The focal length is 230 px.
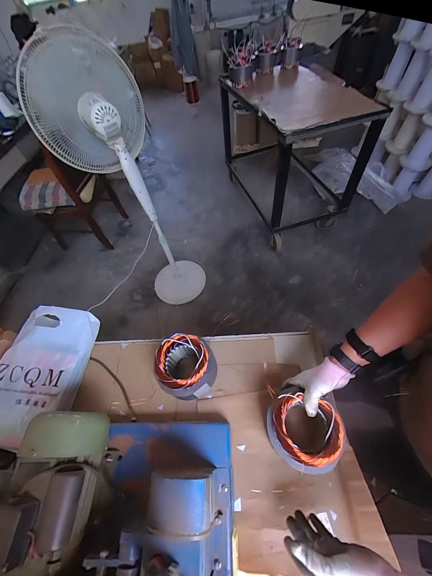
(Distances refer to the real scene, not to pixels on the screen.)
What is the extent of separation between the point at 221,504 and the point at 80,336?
0.552 m

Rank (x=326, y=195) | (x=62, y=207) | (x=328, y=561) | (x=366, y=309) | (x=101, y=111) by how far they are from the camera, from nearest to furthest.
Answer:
(x=328, y=561) < (x=101, y=111) < (x=366, y=309) < (x=62, y=207) < (x=326, y=195)

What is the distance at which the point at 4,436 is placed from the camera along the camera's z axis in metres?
0.550

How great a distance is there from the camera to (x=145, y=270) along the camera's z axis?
1919 mm

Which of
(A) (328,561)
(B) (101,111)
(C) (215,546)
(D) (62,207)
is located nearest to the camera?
(A) (328,561)

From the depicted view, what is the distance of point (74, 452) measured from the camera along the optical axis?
0.420 m

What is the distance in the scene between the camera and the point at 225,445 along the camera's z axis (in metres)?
0.505

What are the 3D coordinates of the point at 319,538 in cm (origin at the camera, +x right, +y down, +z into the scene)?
(18.0, 43.7, 39.9)

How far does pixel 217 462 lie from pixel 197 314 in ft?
3.477

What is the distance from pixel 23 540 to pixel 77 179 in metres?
1.873

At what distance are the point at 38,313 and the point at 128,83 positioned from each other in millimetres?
1010

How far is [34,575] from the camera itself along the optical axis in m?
0.342

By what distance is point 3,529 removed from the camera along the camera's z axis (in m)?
0.333

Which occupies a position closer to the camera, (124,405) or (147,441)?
(147,441)

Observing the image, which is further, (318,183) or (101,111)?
(318,183)

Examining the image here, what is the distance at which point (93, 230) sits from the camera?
6.458ft

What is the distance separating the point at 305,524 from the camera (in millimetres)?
417

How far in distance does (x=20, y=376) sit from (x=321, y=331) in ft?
4.612

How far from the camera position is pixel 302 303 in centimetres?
158.0

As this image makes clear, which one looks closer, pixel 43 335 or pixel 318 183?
pixel 43 335

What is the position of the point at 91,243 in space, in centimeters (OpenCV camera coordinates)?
(-109.9, -39.0, 201.0)

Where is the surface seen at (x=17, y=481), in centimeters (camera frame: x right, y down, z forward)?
(-33.8, 33.1, 39.0)

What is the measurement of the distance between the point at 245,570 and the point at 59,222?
7.374 ft
